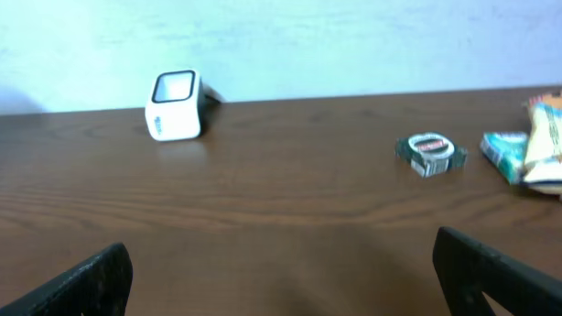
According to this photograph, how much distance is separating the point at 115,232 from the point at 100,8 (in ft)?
1.406

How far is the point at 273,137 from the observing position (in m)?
0.488

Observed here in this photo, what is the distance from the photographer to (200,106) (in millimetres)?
513

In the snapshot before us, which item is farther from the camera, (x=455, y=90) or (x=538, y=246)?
(x=455, y=90)

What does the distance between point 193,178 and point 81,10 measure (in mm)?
408

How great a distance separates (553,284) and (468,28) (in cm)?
58.0

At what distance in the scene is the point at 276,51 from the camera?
55.0 centimetres

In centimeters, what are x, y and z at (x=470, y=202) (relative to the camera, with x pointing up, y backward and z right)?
(-5.1, -33.8, 21.3)

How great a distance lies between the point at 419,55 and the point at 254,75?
1.010 ft

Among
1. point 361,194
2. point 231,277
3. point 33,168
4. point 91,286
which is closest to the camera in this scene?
point 91,286

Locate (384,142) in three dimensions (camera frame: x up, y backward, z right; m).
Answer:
(0.024, -0.452, 0.157)

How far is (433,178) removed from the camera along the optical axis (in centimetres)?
37.6

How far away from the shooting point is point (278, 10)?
0.508 m

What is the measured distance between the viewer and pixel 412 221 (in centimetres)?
32.3

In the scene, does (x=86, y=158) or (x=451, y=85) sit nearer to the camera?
(x=86, y=158)

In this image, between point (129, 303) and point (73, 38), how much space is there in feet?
1.778

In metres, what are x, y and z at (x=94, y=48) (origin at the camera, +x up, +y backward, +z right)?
(0.217, -0.570, -0.368)

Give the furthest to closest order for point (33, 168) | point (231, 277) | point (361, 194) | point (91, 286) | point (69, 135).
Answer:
point (69, 135), point (33, 168), point (361, 194), point (231, 277), point (91, 286)

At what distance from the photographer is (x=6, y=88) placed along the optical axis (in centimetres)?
63.8

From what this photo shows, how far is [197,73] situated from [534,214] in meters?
0.506

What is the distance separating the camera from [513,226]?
306 mm

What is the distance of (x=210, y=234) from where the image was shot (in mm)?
330
